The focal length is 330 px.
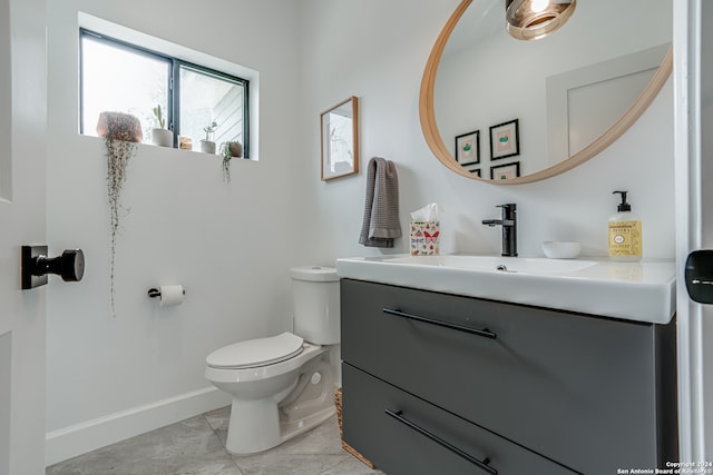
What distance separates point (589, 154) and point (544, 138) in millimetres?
152

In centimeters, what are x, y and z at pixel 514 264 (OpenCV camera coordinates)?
(52, 9, 110)

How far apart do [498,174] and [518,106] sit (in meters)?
0.25

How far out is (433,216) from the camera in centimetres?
135

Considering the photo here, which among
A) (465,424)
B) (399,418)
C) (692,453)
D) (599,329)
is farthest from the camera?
(399,418)

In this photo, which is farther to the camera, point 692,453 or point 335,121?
point 335,121

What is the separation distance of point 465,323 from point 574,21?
40.6 inches

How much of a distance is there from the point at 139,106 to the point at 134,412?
163cm

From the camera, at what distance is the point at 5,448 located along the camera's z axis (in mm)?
403

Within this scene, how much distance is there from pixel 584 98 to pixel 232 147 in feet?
5.77

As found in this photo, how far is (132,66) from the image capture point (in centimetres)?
186

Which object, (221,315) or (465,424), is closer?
(465,424)

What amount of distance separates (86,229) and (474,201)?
176 cm

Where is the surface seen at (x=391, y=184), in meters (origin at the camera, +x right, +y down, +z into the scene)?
(0.17, -0.26, 1.60)

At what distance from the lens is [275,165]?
2.19 meters

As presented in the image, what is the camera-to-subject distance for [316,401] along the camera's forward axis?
5.90 feet

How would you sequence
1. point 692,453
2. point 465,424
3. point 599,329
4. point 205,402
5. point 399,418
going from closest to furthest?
1. point 692,453
2. point 599,329
3. point 465,424
4. point 399,418
5. point 205,402

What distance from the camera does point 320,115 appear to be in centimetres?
210

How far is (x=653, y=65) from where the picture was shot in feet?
3.06

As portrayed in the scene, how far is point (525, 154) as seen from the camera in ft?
3.86

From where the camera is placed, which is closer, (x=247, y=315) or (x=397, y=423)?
(x=397, y=423)

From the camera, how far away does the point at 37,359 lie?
0.50m

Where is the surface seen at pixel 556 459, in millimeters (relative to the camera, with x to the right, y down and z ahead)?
(387, 431, 646)
